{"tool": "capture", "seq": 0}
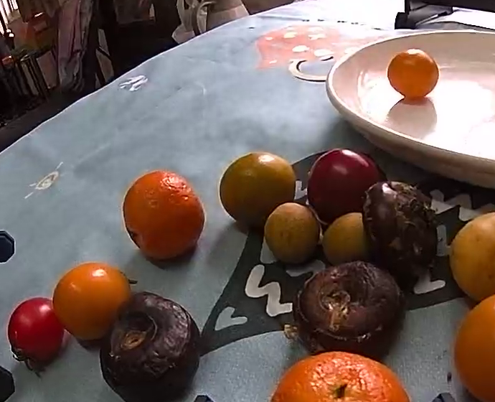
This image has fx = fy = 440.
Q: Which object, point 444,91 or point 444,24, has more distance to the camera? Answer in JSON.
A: {"estimate": "point 444,24"}
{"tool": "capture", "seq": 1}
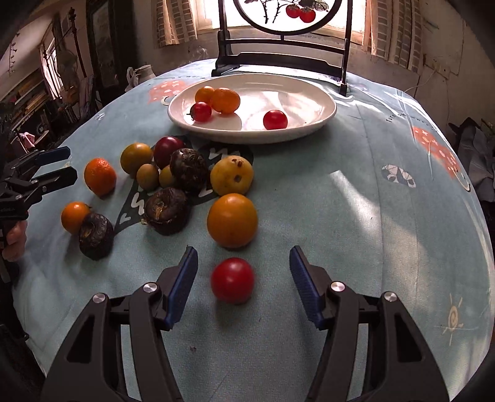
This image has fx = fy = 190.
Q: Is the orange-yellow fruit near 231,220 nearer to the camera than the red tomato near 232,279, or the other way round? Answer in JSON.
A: {"estimate": "red tomato"}
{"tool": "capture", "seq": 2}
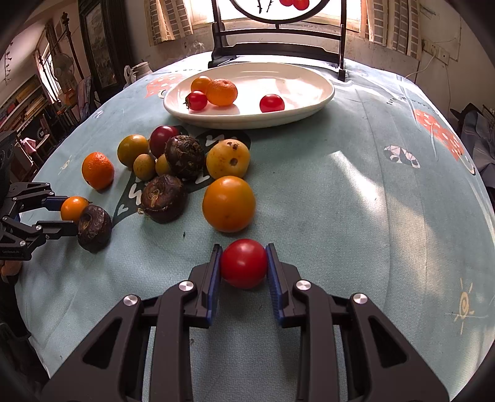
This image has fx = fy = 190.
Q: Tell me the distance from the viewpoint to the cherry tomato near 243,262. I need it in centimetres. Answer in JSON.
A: {"estimate_cm": 10.1}
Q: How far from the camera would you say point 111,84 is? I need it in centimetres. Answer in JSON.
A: {"estimate_cm": 111.8}
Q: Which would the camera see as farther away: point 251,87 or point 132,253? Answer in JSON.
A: {"estimate": "point 251,87"}
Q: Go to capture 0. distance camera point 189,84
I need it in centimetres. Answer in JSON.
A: {"estimate_cm": 44.5}
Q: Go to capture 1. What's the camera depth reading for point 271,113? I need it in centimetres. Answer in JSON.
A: {"estimate_cm": 20.8}
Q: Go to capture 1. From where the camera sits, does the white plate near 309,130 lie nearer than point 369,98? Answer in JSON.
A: {"estimate": true}
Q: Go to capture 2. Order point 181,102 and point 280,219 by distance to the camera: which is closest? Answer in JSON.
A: {"estimate": "point 280,219"}
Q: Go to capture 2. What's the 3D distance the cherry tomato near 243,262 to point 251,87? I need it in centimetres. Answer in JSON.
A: {"estimate_cm": 29.7}
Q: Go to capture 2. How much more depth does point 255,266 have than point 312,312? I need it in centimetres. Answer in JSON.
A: {"estimate_cm": 4.1}
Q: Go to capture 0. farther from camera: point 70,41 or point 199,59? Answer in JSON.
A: {"estimate": "point 70,41"}
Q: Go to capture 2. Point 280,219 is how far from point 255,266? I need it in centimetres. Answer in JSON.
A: {"estimate_cm": 4.9}
